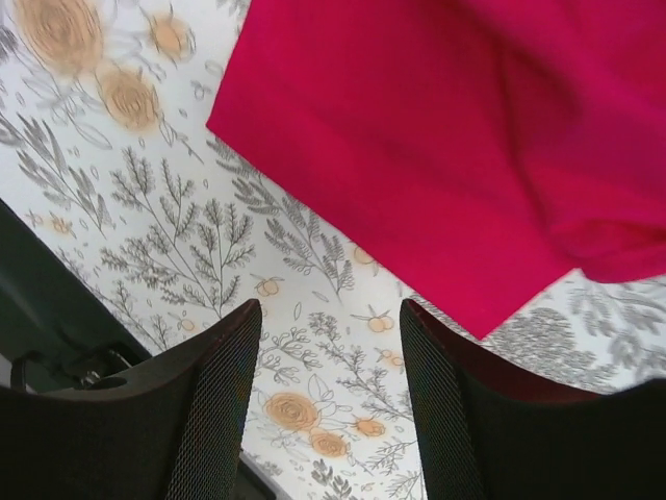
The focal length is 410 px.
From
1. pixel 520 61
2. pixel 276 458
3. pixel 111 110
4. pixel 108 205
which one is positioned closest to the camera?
pixel 520 61

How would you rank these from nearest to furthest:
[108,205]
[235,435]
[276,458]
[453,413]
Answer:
[453,413] → [235,435] → [108,205] → [276,458]

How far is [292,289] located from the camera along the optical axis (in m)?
0.24

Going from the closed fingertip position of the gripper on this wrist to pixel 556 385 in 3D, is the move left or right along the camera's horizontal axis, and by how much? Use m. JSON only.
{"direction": "right", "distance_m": 0.042}

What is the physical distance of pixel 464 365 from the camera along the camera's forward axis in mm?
86

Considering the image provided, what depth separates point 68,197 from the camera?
0.758 ft

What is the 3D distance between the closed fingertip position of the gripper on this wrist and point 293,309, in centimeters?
9.9

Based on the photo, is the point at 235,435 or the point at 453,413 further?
the point at 235,435

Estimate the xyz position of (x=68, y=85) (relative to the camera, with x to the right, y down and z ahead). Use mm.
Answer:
(-130, -83, 199)

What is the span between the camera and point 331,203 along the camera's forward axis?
0.20 metres

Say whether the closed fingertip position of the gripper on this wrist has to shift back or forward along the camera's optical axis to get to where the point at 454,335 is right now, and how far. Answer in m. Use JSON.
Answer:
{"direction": "back", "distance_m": 0.042}

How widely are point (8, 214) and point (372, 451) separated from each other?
0.29 meters

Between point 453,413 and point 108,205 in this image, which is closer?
point 453,413

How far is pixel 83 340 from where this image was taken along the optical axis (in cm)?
29.0

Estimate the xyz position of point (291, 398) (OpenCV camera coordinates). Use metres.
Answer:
(-0.029, 0.100, 0.285)

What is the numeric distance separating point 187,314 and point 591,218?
0.23m

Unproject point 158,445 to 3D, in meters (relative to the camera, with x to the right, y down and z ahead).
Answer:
(-0.028, 0.030, 0.065)

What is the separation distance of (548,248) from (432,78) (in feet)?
0.32

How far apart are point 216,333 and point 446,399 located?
6.0 cm

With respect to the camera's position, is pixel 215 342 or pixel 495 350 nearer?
pixel 215 342

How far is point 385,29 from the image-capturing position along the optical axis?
0.16 metres

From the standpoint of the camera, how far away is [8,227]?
0.819 ft

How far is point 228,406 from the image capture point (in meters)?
0.10

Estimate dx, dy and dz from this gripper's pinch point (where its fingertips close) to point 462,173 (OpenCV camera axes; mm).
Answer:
(61, -56, 38)

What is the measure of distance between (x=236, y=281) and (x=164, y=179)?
2.73 inches

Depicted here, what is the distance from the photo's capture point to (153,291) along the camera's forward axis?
0.26 metres

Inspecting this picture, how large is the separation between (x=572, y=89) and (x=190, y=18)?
15.6 centimetres
